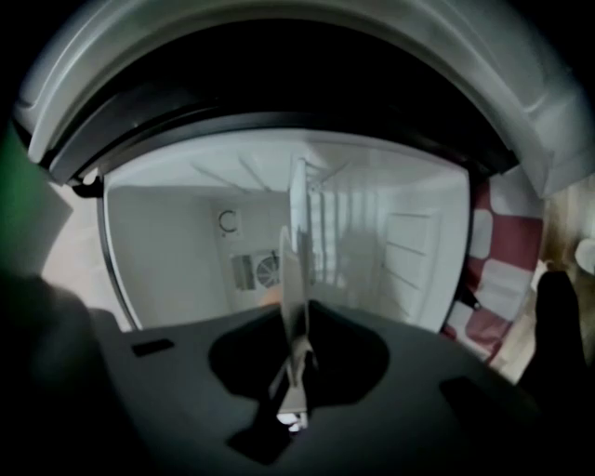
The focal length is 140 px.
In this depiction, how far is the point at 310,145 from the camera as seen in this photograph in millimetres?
88

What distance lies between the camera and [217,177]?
13.0 centimetres

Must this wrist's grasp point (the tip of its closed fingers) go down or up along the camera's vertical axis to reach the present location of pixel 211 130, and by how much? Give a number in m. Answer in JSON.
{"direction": "up", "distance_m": 0.114}

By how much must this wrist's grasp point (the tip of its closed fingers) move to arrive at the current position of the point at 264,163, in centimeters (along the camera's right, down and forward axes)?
(-2.5, -11.6, 0.7)

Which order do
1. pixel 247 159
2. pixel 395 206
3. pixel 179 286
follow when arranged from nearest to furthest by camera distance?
pixel 247 159 < pixel 179 286 < pixel 395 206

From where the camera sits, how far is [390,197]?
25.3cm

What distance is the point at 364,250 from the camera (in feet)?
1.05

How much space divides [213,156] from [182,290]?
0.20 meters

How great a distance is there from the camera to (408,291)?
21.2 cm

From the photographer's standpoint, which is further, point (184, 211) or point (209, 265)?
point (209, 265)

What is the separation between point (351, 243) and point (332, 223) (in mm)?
67

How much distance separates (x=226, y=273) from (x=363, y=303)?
36.2 cm

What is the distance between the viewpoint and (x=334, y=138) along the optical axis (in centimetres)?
8.4

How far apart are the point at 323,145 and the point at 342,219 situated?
231 millimetres

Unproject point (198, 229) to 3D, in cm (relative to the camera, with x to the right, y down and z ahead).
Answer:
(-18.7, -1.0, 22.3)

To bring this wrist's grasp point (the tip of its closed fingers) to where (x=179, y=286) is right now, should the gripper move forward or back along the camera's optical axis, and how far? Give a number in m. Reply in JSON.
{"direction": "forward", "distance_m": 0.059}

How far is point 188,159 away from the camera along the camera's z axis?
80 mm

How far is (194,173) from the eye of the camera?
0.353 feet

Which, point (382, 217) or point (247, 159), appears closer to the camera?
point (247, 159)

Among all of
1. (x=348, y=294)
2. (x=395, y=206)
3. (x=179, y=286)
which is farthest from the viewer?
(x=348, y=294)

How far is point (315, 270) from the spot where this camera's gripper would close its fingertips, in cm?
21.9

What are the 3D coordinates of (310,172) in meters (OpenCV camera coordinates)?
(0.012, -0.070, 0.151)

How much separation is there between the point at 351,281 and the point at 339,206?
187mm

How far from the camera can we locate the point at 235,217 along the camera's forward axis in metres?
0.28

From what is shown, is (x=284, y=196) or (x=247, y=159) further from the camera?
(x=284, y=196)

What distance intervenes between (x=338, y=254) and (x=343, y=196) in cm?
13.2

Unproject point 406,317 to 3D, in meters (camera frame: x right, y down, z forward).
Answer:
(0.203, 0.159, 0.207)
